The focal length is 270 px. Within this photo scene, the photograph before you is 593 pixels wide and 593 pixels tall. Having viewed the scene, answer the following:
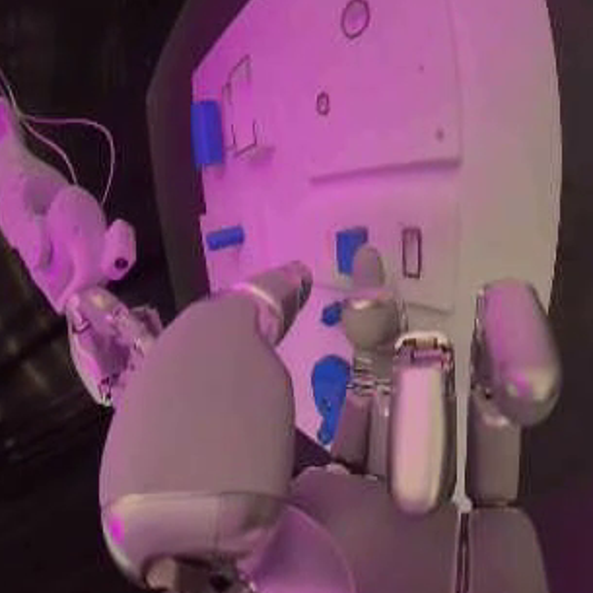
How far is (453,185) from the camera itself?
0.391 feet

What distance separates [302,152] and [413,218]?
9.7 cm

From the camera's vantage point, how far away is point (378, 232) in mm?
155

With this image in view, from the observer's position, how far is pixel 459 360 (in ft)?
0.434

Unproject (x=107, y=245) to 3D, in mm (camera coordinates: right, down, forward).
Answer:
(-230, -52, 273)

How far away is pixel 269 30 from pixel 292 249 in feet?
0.524

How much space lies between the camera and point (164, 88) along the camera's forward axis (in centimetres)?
41.8

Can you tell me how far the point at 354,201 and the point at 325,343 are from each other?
4.01 inches

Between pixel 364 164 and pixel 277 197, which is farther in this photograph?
pixel 277 197

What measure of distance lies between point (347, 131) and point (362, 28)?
2.17 inches

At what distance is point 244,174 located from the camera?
25.8 centimetres

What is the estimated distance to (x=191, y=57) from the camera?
31.3 cm

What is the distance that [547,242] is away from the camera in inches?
3.50

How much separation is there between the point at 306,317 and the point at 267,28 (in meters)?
0.213

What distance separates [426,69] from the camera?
108mm

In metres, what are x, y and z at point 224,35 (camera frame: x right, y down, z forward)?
(-0.085, -0.237, 0.239)

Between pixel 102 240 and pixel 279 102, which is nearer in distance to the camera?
pixel 279 102

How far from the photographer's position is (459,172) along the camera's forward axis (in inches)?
4.53

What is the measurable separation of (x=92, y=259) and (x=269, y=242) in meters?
0.217

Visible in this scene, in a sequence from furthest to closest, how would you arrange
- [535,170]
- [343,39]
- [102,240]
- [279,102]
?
[102,240], [279,102], [343,39], [535,170]

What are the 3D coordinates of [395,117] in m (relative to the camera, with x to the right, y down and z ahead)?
(0.054, -0.081, 0.128)

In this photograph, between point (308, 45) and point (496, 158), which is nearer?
point (496, 158)

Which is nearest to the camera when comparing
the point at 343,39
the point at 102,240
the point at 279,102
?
the point at 343,39
